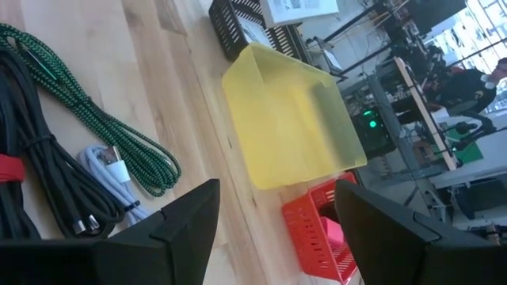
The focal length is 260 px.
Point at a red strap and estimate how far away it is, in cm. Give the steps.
Location: (11, 163)
Endpoints: (12, 157), (12, 180)
Span in pixels = 180 - 157 = 23 px
Real span ≈ 1.3 cm
Depth = focal length * real span / span in pixels = 260 * 1.3 / 23 = 14.7 cm
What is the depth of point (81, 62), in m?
0.223
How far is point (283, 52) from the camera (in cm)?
47.1
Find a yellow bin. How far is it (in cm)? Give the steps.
Location: (299, 142)
Endpoints: (272, 50), (311, 179)
Span in pixels = sqrt((311 - 272)^2 + (179 - 50)^2) = 135 px
Real span ≈ 21.4 cm
Depth = focal length * real span / span in pixels = 260 * 21.4 / 135 = 41.2 cm
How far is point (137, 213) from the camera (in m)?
0.192
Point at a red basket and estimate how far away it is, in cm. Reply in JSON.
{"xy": [326, 262], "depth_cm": 29.6}
